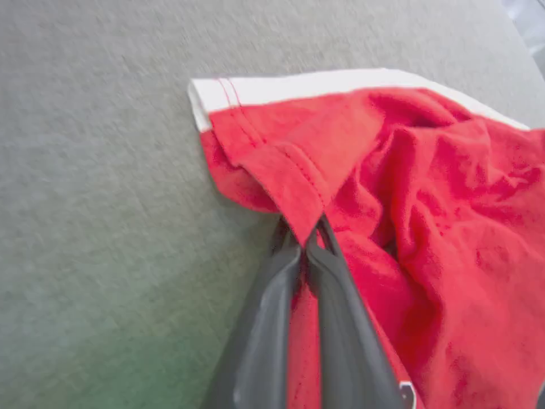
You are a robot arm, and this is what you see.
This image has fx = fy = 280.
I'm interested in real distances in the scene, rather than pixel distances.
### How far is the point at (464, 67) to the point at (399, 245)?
0.188 m

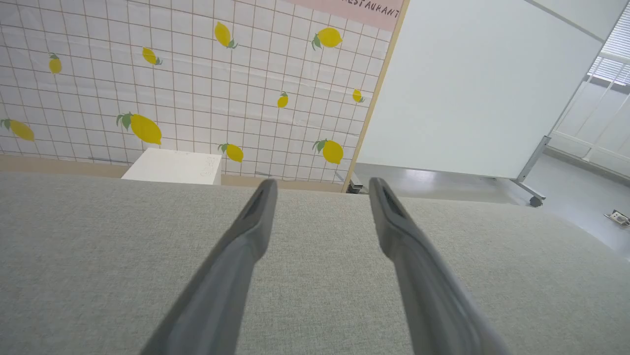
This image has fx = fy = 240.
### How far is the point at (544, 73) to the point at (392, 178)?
0.857 m

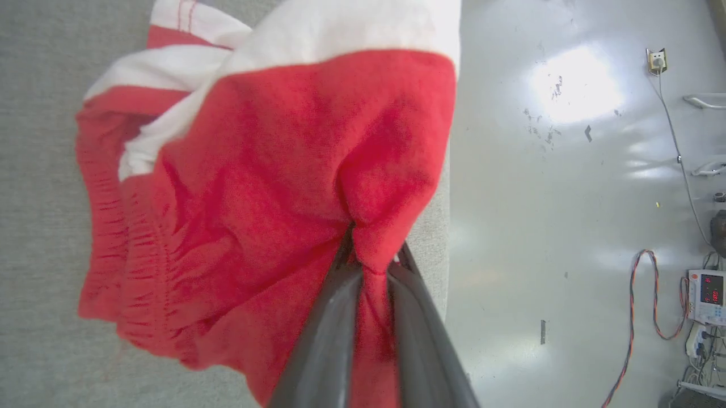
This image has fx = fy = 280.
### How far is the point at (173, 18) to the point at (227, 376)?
0.177 m

